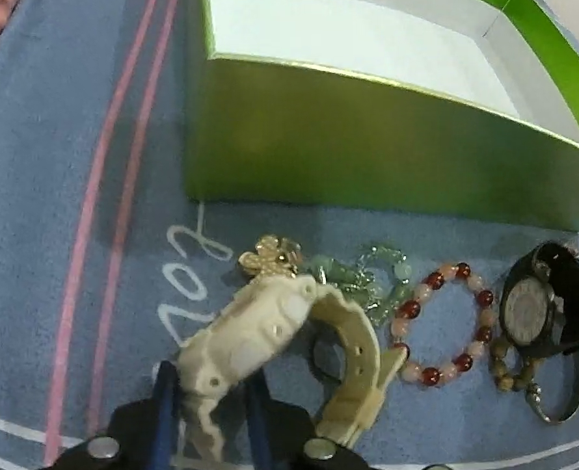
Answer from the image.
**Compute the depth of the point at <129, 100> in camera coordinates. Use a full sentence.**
The point at <129, 100> is at a depth of 16.9 centimeters.

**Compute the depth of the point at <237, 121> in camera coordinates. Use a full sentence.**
The point at <237, 121> is at a depth of 11.7 centimeters.

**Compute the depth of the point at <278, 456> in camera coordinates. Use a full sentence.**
The point at <278, 456> is at a depth of 7.5 centimeters.

